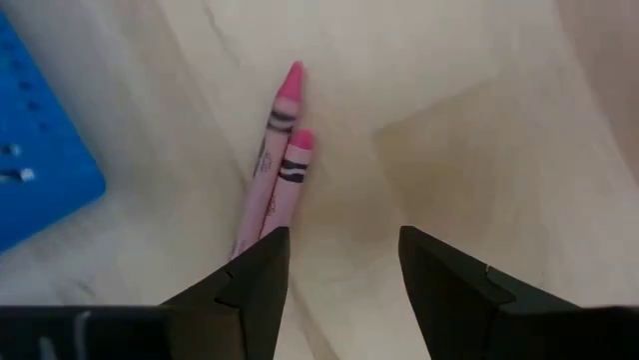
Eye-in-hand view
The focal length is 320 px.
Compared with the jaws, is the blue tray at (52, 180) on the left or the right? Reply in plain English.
The lateral correction needed for the blue tray is to the left.

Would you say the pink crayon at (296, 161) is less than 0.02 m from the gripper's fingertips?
no

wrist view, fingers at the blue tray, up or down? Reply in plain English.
To point right at the blue tray, the image-frame shift for the gripper is up.

